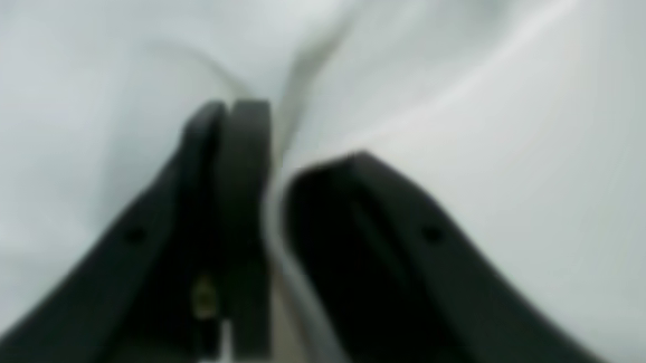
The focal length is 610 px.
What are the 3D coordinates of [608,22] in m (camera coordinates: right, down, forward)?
(0.054, -0.030, 0.119)

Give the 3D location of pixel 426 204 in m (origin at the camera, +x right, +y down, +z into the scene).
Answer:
(0.015, 0.003, 0.092)

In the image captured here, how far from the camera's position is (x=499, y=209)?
119 millimetres

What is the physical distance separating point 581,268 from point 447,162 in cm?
3.1

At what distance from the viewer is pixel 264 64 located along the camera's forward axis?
0.412 feet

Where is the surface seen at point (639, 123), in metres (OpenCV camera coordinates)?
(0.058, -0.011, 0.116)

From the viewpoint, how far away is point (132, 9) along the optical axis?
0.13 m

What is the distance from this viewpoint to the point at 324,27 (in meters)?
0.12

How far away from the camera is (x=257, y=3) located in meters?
0.13

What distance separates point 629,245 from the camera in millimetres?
113

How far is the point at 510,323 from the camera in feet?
0.23

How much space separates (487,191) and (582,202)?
0.055ft

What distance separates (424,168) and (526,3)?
0.123 feet

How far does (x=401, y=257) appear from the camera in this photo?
8.3 cm

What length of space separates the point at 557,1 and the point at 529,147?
29 millimetres

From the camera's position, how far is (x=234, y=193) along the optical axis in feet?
0.31

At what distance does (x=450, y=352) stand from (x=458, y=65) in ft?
0.20
